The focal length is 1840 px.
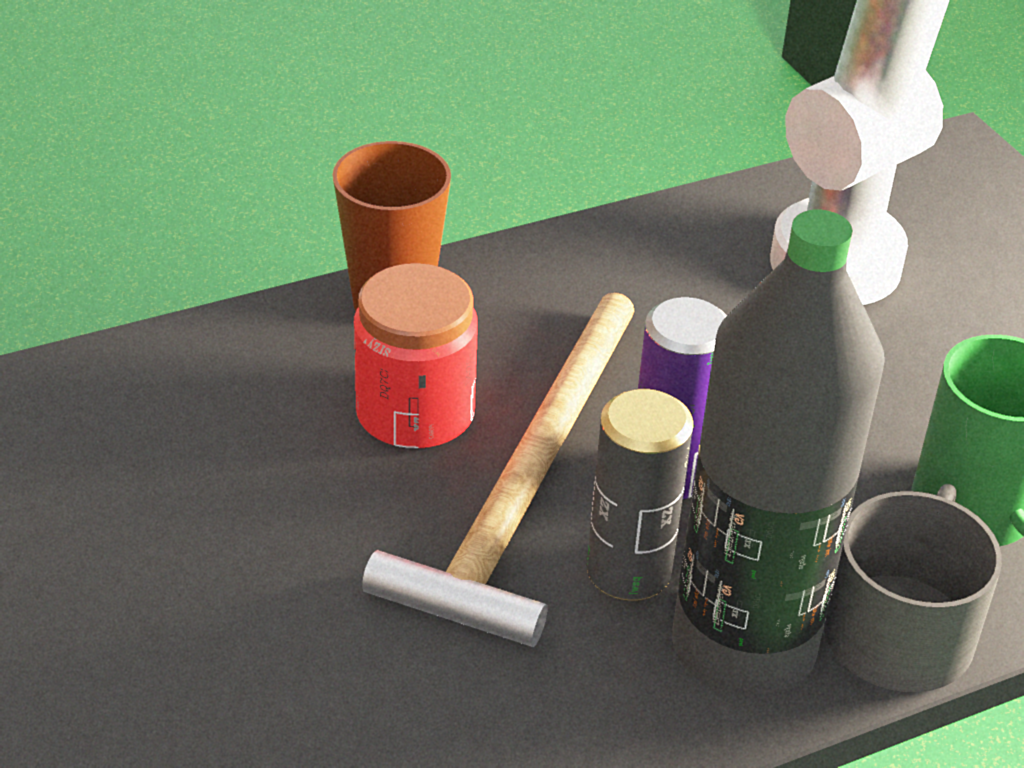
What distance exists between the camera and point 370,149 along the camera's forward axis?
4.230 ft

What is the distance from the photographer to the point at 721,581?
3.366 ft

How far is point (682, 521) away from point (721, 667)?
0.140m

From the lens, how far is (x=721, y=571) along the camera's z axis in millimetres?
1021

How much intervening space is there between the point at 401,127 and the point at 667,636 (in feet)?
5.611

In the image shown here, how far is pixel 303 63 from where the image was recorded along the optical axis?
2837 millimetres

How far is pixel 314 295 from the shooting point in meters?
1.342

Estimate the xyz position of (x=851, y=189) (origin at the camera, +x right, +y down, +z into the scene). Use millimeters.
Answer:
(241, -138, 1306)

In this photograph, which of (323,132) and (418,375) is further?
(323,132)

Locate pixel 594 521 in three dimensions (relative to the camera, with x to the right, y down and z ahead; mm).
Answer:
(50, 83, 1107)

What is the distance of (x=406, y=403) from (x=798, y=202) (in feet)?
1.244

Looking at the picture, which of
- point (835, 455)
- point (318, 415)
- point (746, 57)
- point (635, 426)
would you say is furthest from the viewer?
point (746, 57)

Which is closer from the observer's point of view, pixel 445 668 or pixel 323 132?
pixel 445 668

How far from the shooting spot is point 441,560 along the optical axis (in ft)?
3.778

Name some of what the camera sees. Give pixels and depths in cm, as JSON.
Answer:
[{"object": "can", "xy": [638, 493], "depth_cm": 106.6}, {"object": "bottle", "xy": [777, 468], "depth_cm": 95.6}]

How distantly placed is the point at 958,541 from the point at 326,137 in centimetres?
173.1

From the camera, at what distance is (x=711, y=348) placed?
3.647ft

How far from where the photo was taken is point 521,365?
1293 mm
